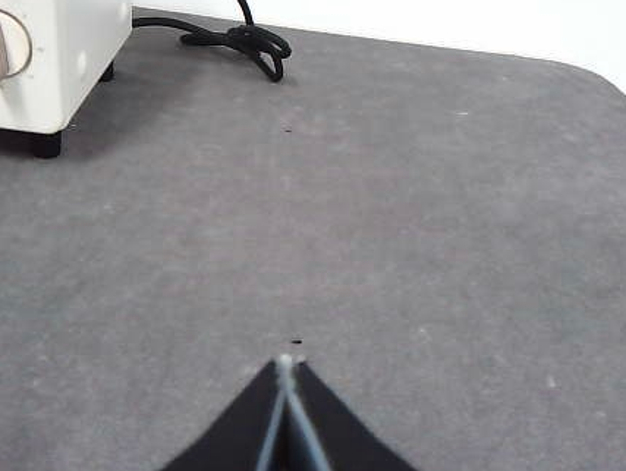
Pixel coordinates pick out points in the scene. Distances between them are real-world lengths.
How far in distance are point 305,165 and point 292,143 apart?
0.116 feet

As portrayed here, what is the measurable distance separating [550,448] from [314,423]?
0.723 feet

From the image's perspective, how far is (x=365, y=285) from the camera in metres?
0.361

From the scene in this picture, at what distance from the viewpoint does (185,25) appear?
2.194 ft

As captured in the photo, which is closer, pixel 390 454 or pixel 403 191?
pixel 390 454

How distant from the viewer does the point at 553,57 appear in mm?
803

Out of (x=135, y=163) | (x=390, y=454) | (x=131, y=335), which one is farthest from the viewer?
(x=135, y=163)

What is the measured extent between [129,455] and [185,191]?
201mm

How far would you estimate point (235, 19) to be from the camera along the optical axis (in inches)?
29.57

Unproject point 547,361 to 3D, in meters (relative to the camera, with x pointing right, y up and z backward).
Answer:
(0.117, -0.063, -0.333)

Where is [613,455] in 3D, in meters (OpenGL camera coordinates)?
(0.129, -0.095, -0.288)

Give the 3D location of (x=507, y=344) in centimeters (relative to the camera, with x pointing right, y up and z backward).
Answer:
(9.9, -5.5, -34.0)

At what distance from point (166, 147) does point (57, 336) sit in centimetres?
20.0

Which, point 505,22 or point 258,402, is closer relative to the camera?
point 258,402

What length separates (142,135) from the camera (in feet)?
1.538

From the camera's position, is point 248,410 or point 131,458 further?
point 131,458

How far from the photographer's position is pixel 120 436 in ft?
0.827

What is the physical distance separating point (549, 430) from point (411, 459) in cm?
7.0

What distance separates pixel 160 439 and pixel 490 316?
18.8cm

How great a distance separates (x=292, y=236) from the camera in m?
0.391

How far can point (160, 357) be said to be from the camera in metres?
0.290

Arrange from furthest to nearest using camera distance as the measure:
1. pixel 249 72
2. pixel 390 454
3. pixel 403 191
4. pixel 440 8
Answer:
pixel 440 8 > pixel 249 72 > pixel 403 191 > pixel 390 454

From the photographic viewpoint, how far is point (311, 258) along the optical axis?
37.5 cm
